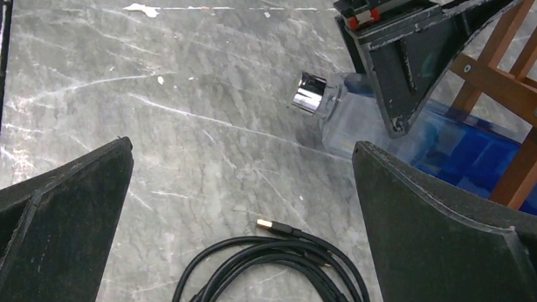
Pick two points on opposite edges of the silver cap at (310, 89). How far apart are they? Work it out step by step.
Actual span: about 2.9 cm
Opposite edges: (303, 110), (315, 75)
Span in the image = sqrt((315 - 303)^2 + (110 - 75)^2) = 37 px
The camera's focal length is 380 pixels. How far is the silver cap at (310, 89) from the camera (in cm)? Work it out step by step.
Distance = focal length * actual span / span in the image = 380 * 2.9 / 37 = 29.8 cm
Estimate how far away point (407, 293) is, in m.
0.096
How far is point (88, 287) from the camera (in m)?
0.113
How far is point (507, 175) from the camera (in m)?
0.263
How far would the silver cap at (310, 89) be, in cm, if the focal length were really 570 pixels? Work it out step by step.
Distance = focal length * actual span / span in the image = 570 * 2.9 / 37 = 44.7 cm
